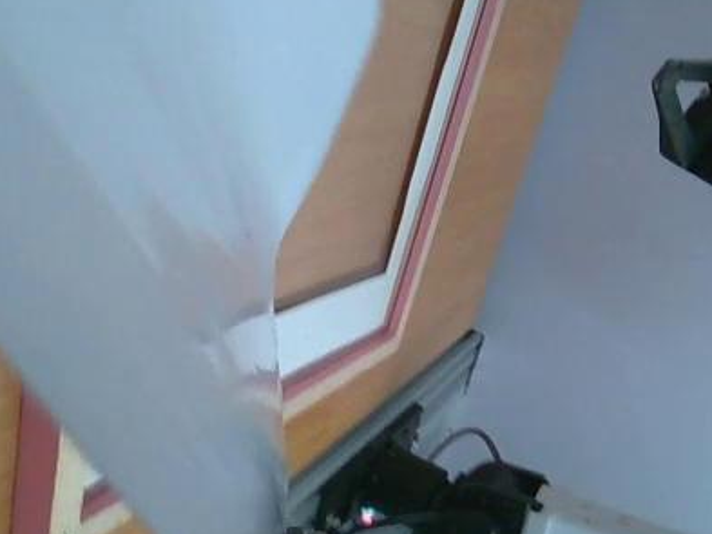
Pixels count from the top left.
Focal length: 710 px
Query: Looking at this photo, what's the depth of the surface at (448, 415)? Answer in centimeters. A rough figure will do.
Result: 89 centimetres.
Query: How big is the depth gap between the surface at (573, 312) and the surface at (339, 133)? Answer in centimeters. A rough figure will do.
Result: 49 centimetres.
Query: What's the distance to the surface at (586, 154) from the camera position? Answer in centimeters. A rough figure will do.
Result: 81 centimetres.
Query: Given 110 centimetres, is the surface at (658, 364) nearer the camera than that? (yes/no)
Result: Yes.
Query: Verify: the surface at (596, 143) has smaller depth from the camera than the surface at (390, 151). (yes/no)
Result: No.
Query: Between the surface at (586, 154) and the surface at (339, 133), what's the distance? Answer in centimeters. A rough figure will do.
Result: 51 centimetres.
